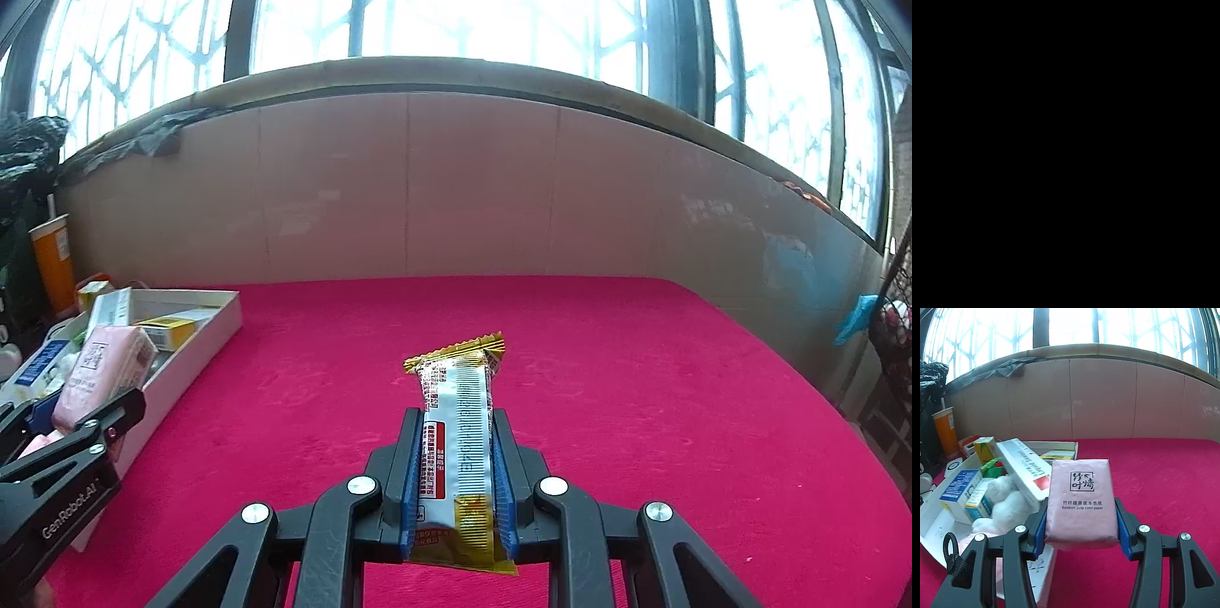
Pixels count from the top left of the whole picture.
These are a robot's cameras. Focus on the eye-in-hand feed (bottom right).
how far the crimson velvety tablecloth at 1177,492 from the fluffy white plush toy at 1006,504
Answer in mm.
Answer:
Straight line: 265 millimeters.
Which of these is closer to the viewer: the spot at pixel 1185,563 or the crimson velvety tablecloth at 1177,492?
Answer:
The spot at pixel 1185,563 sits closer.
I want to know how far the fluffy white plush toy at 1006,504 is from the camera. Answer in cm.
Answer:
It's 14.6 centimeters away.
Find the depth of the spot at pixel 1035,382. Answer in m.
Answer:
Roughly 0.364 meters.
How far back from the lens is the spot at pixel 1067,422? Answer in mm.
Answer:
I'd estimate 417 millimeters.
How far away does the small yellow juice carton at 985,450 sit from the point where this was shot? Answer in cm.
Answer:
26.6 centimeters, roughly.
